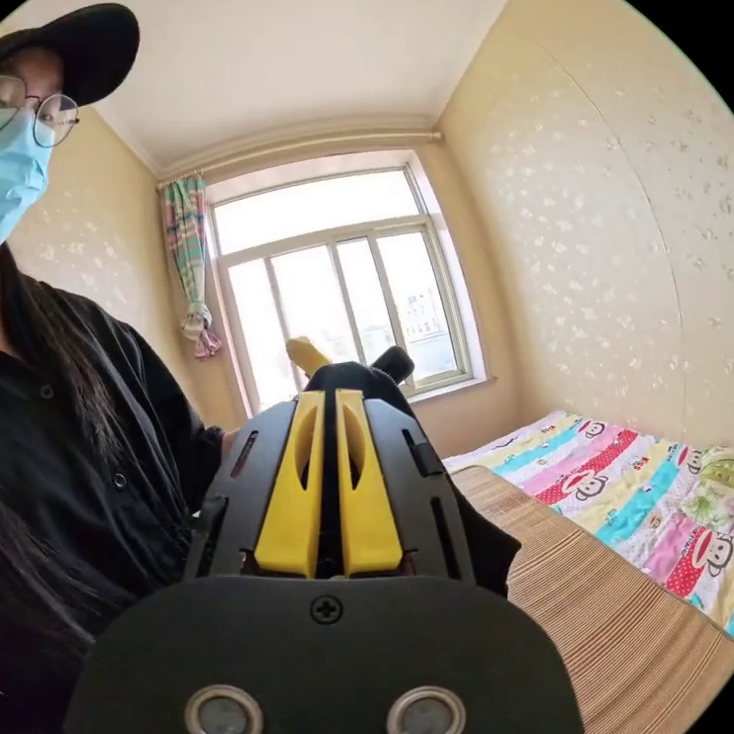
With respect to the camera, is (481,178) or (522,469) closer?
(522,469)

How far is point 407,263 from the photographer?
2189mm

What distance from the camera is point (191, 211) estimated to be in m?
1.48

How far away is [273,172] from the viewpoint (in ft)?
5.83

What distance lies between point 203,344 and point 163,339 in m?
0.26

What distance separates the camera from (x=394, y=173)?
218.5 cm

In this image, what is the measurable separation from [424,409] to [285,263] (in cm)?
148.8

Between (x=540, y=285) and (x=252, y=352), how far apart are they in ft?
6.74

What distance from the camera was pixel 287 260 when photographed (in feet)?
6.47

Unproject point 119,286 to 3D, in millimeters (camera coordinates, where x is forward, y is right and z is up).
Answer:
(989, -1207, 448)

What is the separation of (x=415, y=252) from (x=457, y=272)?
387 millimetres

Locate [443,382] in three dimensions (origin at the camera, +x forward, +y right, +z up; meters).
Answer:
(2.132, 0.603, -0.111)

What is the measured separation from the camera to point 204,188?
5.088 ft

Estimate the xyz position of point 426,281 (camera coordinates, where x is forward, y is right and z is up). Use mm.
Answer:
(2224, 502, 703)

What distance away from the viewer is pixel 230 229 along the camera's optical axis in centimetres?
190.4

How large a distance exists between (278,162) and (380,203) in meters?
0.89

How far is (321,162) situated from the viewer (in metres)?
1.85

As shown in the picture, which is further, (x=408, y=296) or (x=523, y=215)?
(x=408, y=296)

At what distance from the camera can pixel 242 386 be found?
5.753 ft

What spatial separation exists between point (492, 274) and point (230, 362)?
2059mm

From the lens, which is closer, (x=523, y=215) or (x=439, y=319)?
(x=523, y=215)
